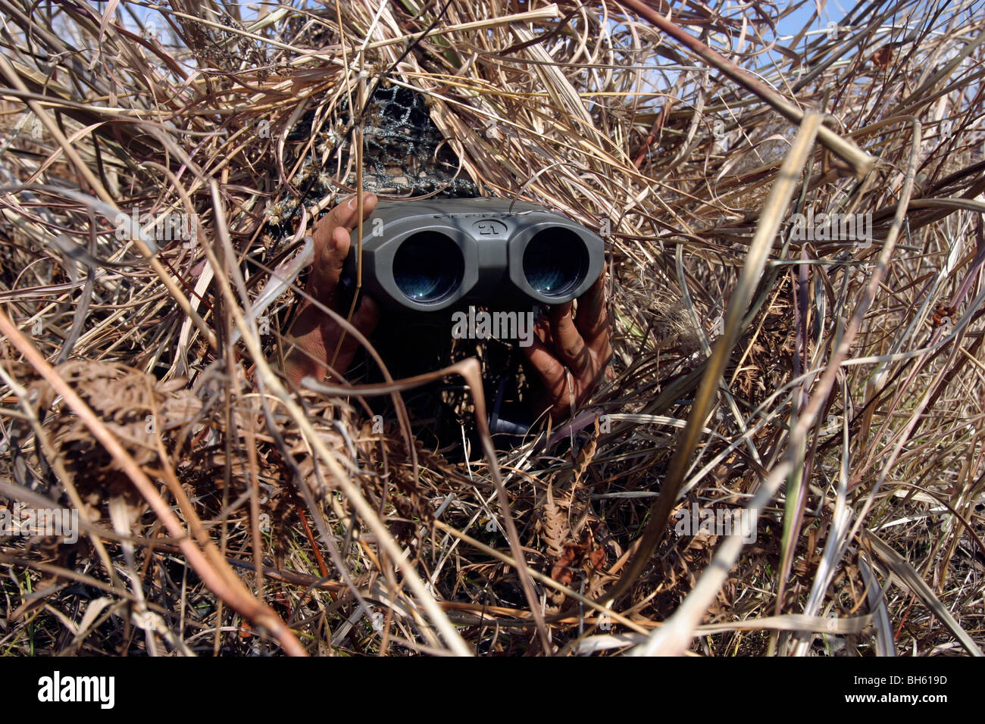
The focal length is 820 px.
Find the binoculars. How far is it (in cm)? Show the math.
Position in the image: (473, 255)
Edges: (348, 255), (603, 255)
Size in the image = 603 - 348 = 255 px
Real size ≈ 14.3 cm
Distance = focal length × real size / size in the image = 820 × 14.3 / 255 = 46.0 cm
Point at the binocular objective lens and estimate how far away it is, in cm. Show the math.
Position in the image: (427, 267)
Edges: (397, 285), (459, 248)
Size in the image = √((459 - 397)² + (285 - 248)²) = 72 px
Real size ≈ 4.1 cm
Distance = focal length × real size / size in the image = 820 × 4.1 / 72 = 46.7 cm
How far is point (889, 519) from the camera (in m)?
0.501
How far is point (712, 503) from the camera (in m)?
0.457
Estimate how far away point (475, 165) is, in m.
0.593
